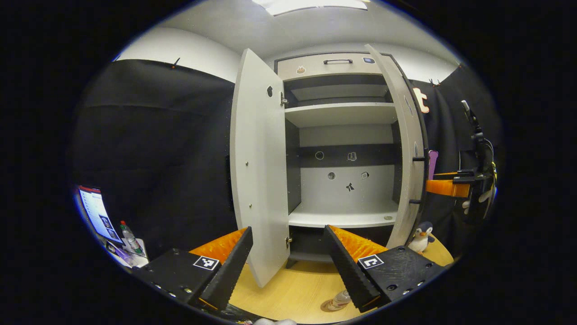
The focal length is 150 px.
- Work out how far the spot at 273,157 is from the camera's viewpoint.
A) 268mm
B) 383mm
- B)
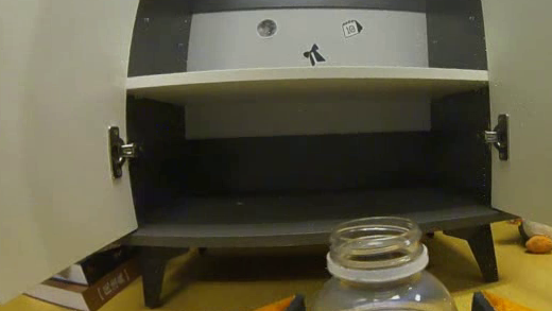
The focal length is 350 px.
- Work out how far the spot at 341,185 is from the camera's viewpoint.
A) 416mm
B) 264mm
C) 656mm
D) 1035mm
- C)
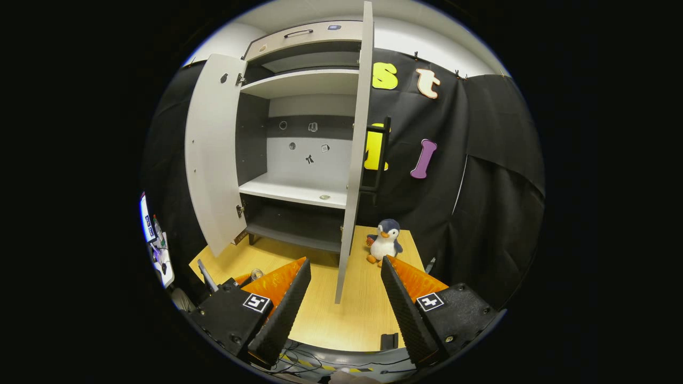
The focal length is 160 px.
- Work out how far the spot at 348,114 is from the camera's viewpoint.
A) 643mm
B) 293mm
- A)
